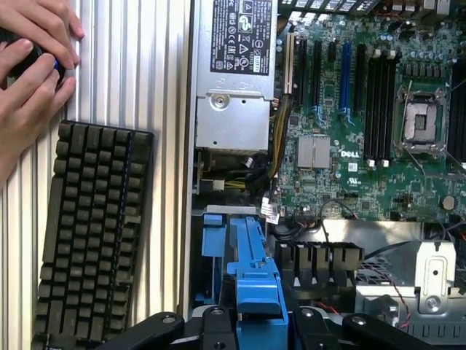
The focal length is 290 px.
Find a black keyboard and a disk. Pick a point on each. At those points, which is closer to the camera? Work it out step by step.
Black keyboard: pixel (91, 233), depth ≈ 38.4 cm
Disk: pixel (255, 280), depth ≈ 11.5 cm
Compare the depths: 11.5 < 38.4
Answer: disk
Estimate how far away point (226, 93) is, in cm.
24.6
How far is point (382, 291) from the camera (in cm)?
33.3
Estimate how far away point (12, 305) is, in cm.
41.1
